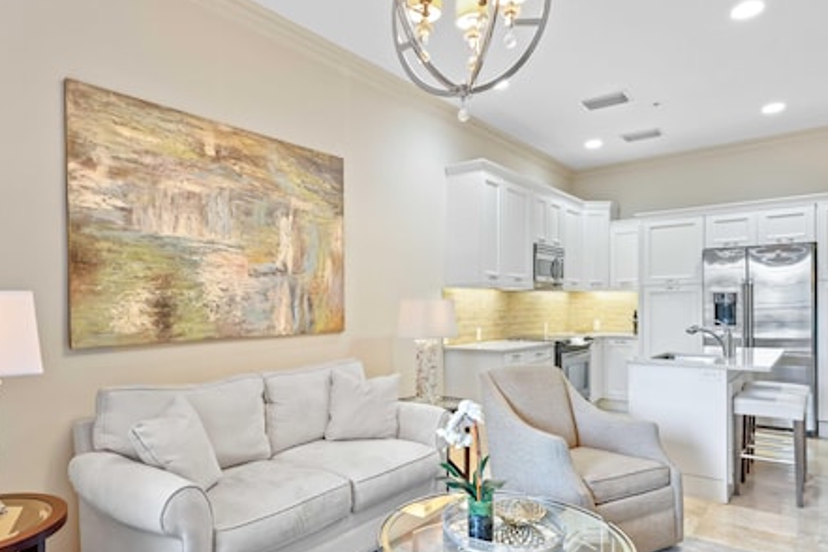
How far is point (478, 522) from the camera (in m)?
1.88
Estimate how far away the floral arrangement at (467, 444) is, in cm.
194.8
